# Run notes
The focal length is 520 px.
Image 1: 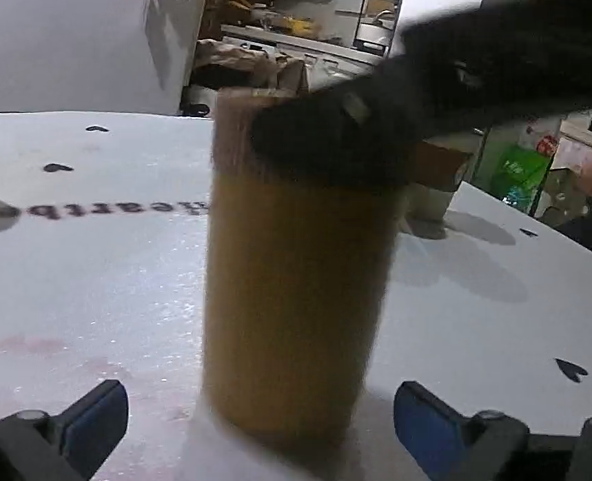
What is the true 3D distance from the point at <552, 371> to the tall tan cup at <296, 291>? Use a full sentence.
A string stretched from the point at <552, 371> to the tall tan cup at <296, 291> would measure 22.1 centimetres.
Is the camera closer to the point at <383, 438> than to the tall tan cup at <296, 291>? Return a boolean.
False
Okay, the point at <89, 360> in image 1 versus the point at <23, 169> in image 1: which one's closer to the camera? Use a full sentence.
The nearer to the camera, of the point at <89, 360> in image 1 and the point at <23, 169> in image 1, is the point at <89, 360> in image 1.
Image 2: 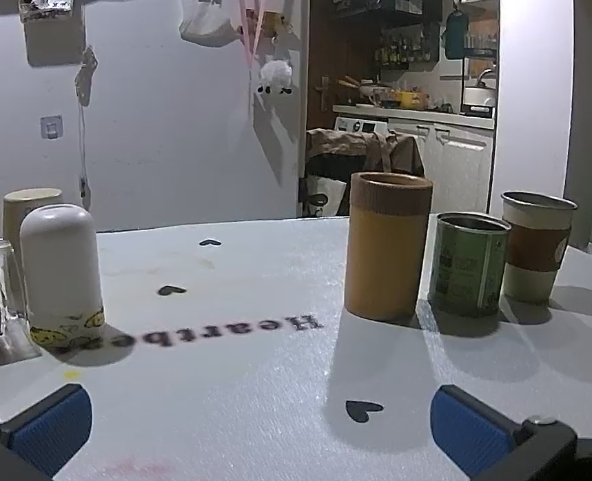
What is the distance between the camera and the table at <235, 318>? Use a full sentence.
Relative to the camera, the table at <235, 318> sits at a depth of 43.8 centimetres.
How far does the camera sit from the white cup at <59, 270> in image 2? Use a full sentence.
Along the camera's viewing axis, the white cup at <59, 270> in image 2 is 35.5 centimetres out.
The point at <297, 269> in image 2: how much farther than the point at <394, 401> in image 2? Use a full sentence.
With the point at <394, 401> in image 2 set to zero depth, the point at <297, 269> in image 2 sits at 25.0 centimetres.
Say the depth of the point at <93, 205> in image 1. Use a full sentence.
The camera depth at the point at <93, 205> in image 1 is 36.8 centimetres.
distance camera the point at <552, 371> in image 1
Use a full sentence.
Along the camera's viewing axis, the point at <552, 371> in image 1 is 29.5 centimetres out.
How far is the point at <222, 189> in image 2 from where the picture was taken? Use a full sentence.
The point at <222, 189> in image 2 lies at roughly 136.1 centimetres from the camera.
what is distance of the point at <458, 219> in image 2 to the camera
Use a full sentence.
Measured from the camera, the point at <458, 219> in image 2 is 49.4 centimetres away.
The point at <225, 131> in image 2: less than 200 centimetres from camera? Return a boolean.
True
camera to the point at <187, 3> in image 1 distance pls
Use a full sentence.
The camera depth at the point at <187, 3> in image 1 is 122.2 centimetres.
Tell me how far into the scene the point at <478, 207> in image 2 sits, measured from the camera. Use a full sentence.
The point at <478, 207> in image 2 sits 225.3 centimetres from the camera.
